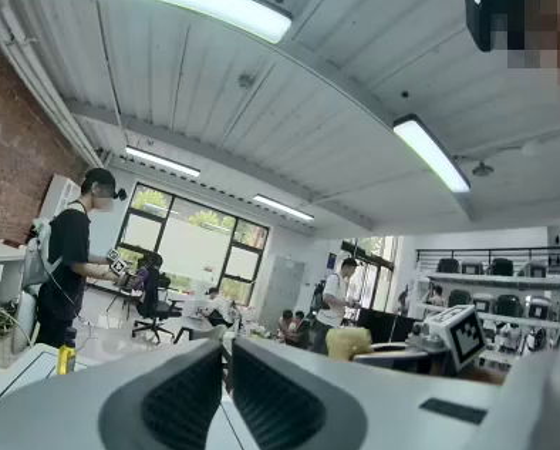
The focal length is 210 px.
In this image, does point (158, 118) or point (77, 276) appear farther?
point (158, 118)

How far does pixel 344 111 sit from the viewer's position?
1.904 metres

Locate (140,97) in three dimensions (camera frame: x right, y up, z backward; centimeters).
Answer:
(-152.7, 152.4, -193.5)

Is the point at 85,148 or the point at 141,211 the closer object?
the point at 85,148

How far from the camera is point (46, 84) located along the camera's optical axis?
109.0 cm

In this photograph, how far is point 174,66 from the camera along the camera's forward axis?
154.5 centimetres

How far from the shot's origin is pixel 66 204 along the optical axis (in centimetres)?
234.6

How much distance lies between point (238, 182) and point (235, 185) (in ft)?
0.588

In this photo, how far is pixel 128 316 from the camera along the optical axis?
8.455 feet

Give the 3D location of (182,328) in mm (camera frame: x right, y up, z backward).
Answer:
(-870, -973, -1725)

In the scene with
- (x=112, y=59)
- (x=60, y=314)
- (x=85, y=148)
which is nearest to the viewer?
(x=60, y=314)

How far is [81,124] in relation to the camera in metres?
2.372

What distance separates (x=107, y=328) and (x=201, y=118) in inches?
116.35

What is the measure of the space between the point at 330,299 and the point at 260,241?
2241 mm

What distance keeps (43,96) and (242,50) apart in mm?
2110

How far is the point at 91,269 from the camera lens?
82.6 centimetres

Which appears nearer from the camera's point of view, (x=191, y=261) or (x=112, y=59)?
(x=112, y=59)

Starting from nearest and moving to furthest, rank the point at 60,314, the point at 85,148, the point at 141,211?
the point at 60,314
the point at 85,148
the point at 141,211

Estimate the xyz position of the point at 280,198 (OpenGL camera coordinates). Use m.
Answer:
(0.020, 0.501, -4.133)

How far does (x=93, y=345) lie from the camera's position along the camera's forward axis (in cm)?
152.1

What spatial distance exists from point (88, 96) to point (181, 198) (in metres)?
2.472

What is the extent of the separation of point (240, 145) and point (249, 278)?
2.665 meters

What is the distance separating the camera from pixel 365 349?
0.279 m
